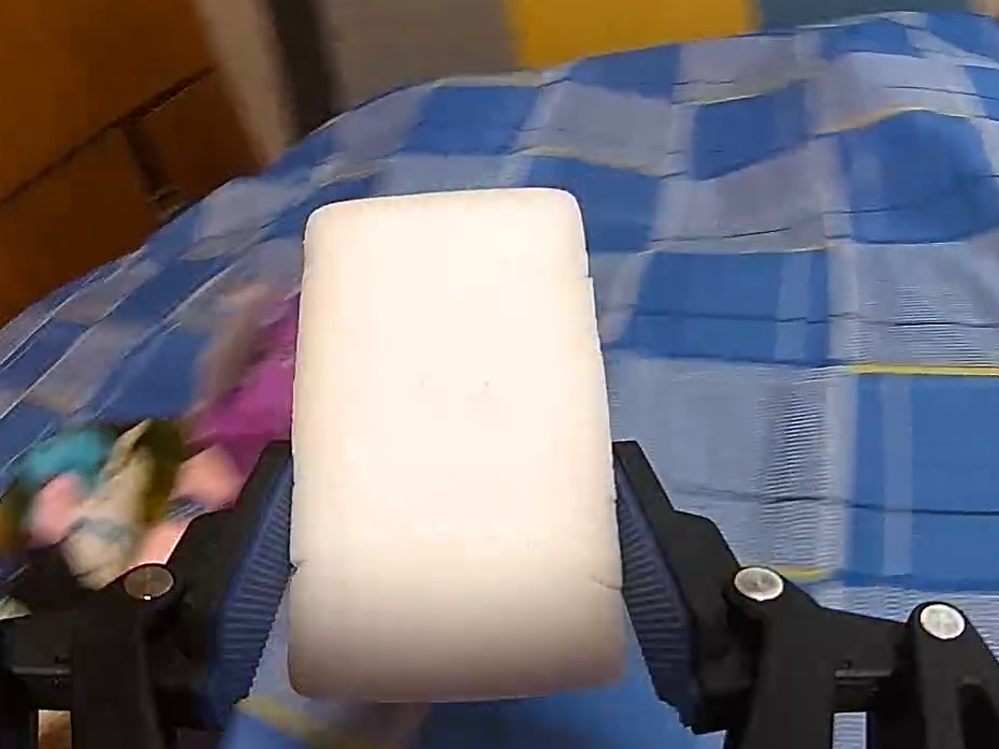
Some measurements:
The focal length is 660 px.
gripper aperture needed for the cream gauze roll?
(A) 55 mm (B) 85 mm
Answer:
(A)
The bedspread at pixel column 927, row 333 and the cream gauze roll: which of them is farther from the lens?
(A) the cream gauze roll (B) the bedspread
Answer:
(B)
